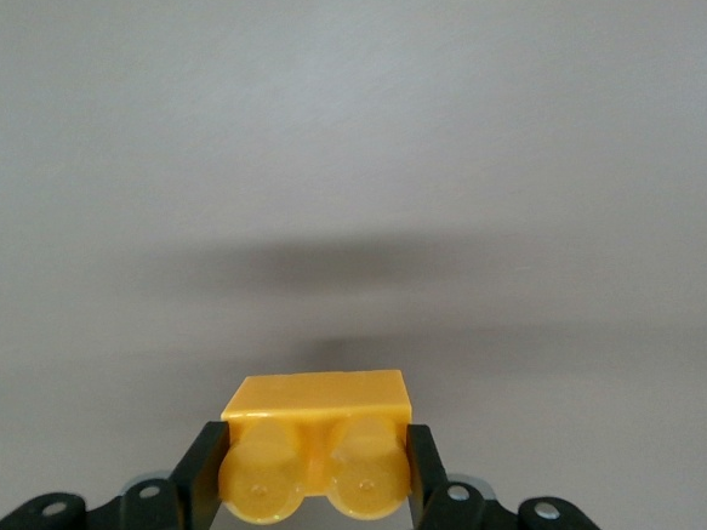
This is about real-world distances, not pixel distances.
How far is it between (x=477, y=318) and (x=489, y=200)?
2.77 inches

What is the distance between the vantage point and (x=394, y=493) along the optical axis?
0.144 metres

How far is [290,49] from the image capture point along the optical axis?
0.821 ft

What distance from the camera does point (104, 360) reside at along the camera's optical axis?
28.1cm

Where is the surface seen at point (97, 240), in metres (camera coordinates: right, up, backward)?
(-0.147, 0.014, -0.267)

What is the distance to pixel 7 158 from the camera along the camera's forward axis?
0.840 feet

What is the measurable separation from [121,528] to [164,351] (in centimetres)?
19.5

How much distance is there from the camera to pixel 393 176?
26.5 centimetres

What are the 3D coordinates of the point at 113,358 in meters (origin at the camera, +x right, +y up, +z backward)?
(-0.145, -0.057, -0.281)

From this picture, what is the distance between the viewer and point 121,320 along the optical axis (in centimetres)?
27.6

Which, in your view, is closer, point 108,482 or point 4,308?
point 4,308

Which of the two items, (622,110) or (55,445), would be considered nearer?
(622,110)

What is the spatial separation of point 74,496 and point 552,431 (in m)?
0.277

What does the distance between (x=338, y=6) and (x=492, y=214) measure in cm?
14.0

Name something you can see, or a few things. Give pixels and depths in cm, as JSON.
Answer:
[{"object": "yellow block", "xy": [317, 448], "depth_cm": 15.6}]

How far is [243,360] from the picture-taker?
0.930ft

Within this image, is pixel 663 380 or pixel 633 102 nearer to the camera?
pixel 633 102

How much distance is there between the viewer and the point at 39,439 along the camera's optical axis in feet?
0.950
